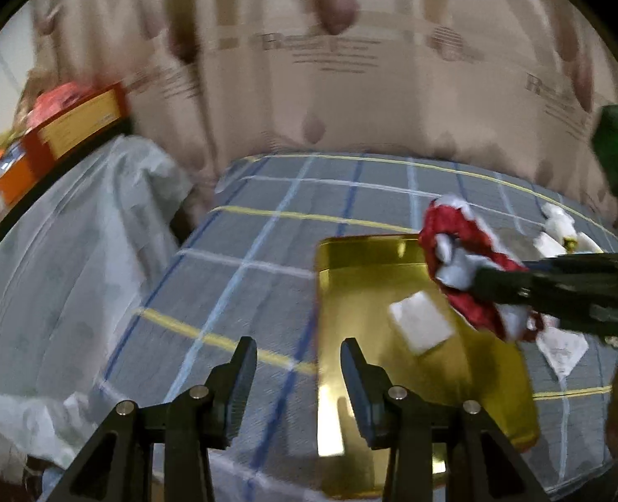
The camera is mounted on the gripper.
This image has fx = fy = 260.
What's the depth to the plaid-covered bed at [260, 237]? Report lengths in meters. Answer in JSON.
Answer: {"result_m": 0.349}
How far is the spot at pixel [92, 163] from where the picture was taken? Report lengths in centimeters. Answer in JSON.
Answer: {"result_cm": 46.4}
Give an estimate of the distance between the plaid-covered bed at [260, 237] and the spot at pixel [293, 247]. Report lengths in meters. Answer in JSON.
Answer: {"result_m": 0.052}
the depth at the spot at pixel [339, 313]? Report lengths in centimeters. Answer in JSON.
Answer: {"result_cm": 24.6}
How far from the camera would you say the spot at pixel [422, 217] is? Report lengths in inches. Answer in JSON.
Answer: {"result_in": 14.0}
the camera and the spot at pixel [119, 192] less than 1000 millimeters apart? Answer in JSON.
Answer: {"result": true}
